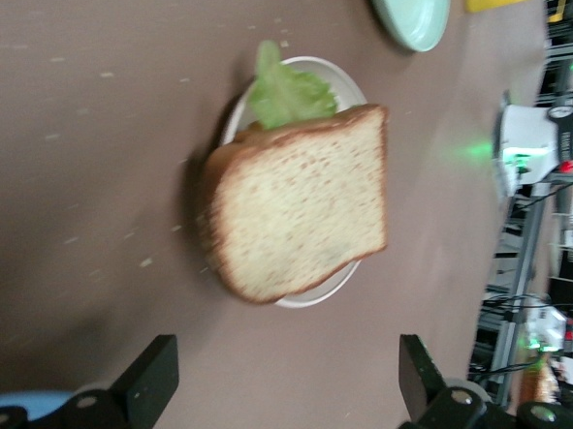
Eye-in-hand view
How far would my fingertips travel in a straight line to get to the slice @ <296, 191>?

10.7 cm

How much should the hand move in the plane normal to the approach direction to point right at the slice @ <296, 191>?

0.1 cm left, 6.1 cm up

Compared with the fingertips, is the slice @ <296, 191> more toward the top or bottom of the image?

top

